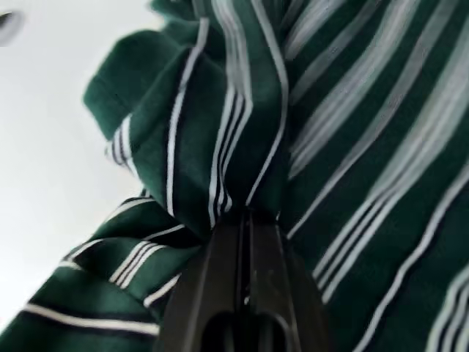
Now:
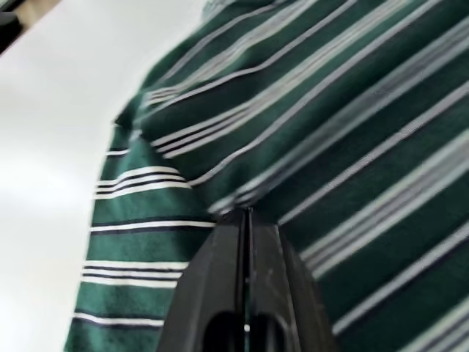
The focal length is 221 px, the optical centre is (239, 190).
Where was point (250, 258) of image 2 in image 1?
on the gripper
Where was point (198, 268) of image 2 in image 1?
on the gripper
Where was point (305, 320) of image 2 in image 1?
on the gripper
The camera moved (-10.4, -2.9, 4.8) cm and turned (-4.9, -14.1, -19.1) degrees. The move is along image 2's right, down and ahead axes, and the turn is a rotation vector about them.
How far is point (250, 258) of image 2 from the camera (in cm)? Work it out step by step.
In image 1: it moves with the camera, so can't triangulate
Depth ≈ 6.6 cm
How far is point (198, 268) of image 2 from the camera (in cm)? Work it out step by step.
In image 1: it moves with the camera, so can't triangulate
Depth ≈ 6.3 cm
